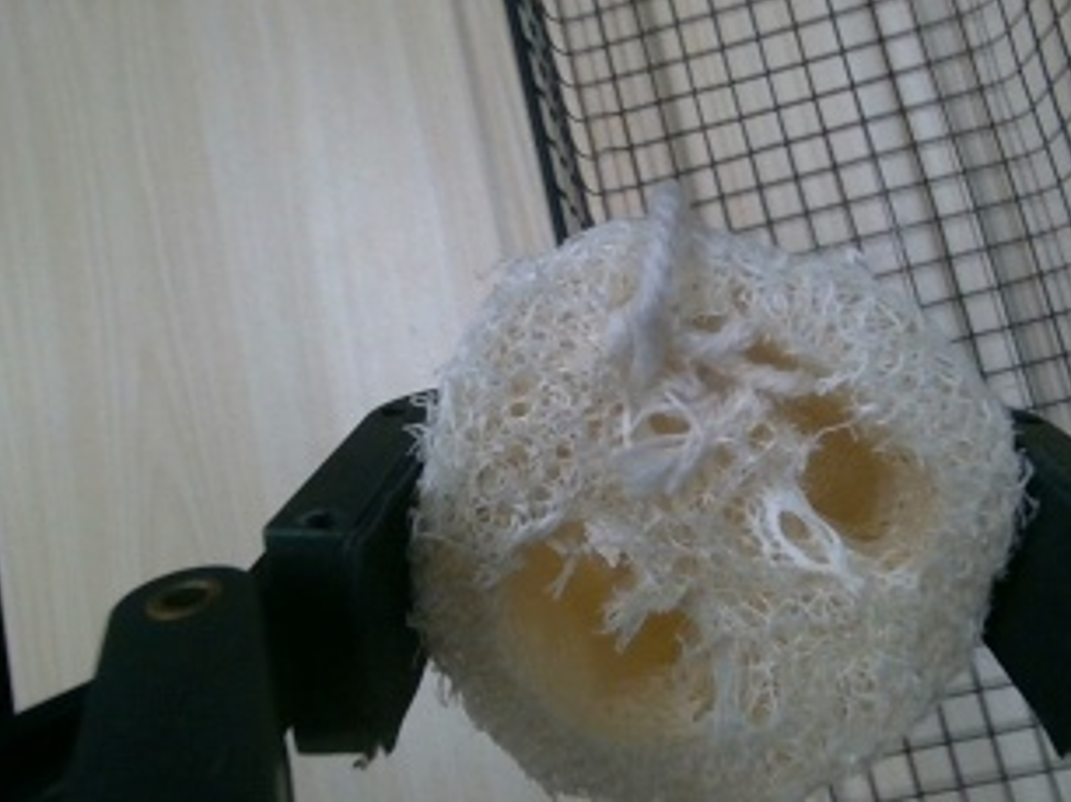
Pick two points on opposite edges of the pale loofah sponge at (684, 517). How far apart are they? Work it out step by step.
Real size ≈ 4.9 cm
Edges: (433, 422), (976, 628)
Size in the image = √((976 − 433)² + (628 − 422)²) = 581 px
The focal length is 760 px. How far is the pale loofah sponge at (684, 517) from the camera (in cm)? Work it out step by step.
Distance from the camera = focal length × real size / size in the image = 760 × 4.9 / 581 = 6.4 cm
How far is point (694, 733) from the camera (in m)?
0.07
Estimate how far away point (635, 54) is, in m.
0.26
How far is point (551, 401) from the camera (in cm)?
6.1
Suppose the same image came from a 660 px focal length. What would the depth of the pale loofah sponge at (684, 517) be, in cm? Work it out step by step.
Distance from the camera = focal length × real size / size in the image = 660 × 4.9 / 581 = 5.6 cm
